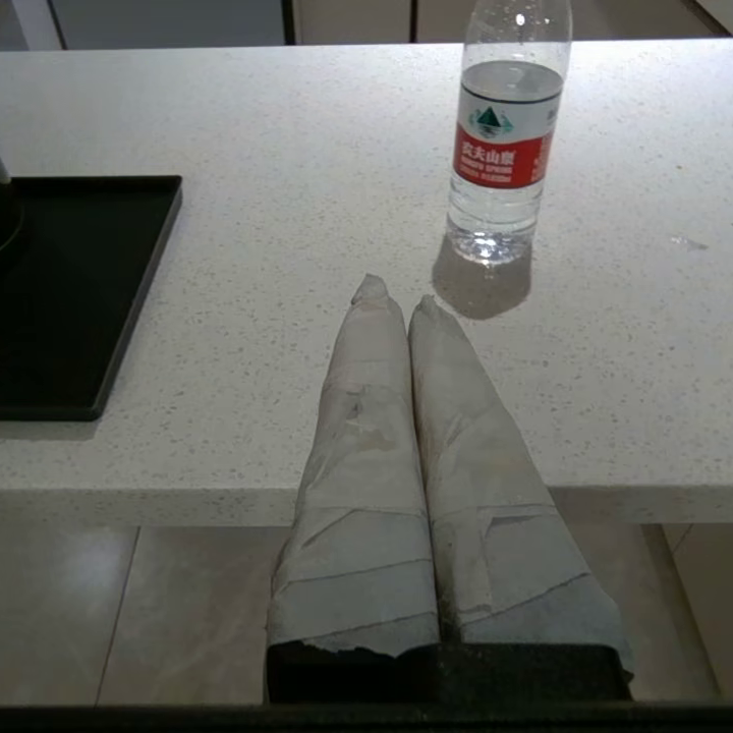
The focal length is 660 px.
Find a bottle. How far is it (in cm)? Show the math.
Pixel: (515, 149)
Endpoints: (457, 123), (551, 135)
Apparent size = √((551 - 457)² + (135 - 123)²) = 95 px
Actual size ≈ 5.7 cm
Distance = focal length × actual size / apparent size = 660 × 5.7 / 95 = 39.6 cm
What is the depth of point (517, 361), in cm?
39.4
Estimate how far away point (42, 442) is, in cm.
35.6
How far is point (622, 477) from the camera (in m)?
0.34
